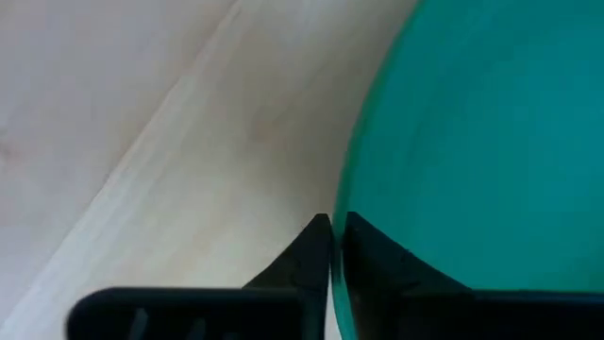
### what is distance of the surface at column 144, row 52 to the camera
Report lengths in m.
0.099

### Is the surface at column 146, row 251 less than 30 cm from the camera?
yes

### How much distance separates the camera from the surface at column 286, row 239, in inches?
5.3

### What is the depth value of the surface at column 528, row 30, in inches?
4.4

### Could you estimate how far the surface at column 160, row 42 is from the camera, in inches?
3.9

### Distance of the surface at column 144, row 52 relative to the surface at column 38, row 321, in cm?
12.0

